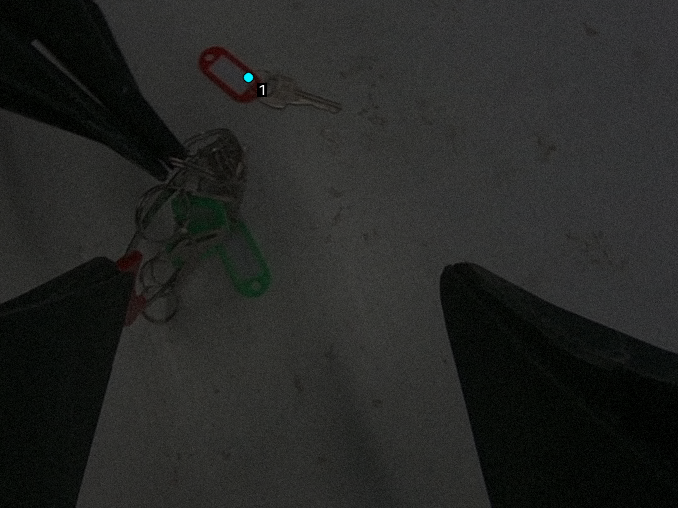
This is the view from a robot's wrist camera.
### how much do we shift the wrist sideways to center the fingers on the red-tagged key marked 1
About 1.0 inches to the left.

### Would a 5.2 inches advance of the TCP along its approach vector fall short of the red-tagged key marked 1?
yes

